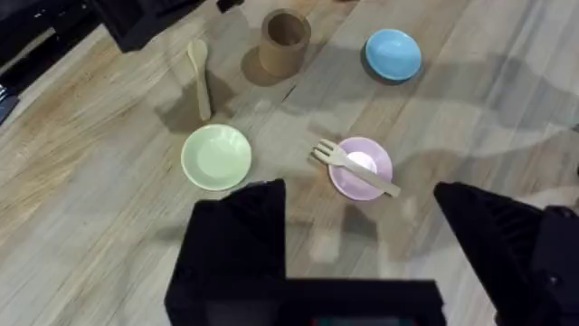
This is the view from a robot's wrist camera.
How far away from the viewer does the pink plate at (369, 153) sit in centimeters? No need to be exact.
41 centimetres
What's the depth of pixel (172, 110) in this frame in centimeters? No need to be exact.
40 centimetres
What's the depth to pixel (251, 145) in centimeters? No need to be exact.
40 centimetres
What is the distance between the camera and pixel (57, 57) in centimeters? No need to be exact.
39 centimetres
